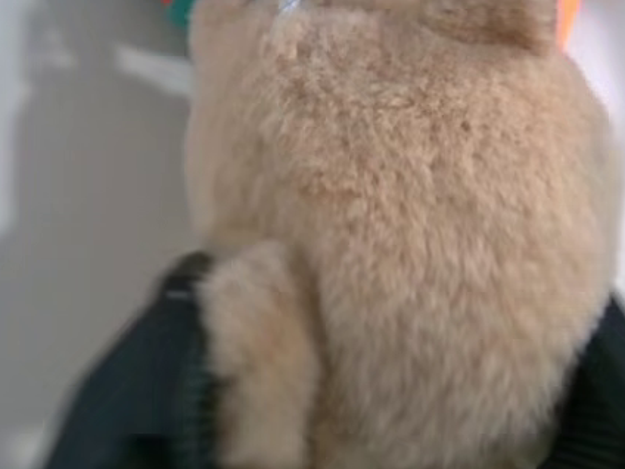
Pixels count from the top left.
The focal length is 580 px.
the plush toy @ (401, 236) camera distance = 6.6 centimetres
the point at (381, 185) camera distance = 6.9 centimetres
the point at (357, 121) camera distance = 7.4 centimetres
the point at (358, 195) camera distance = 6.9 centimetres
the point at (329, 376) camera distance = 6.8 centimetres
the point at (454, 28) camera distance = 7.8 centimetres
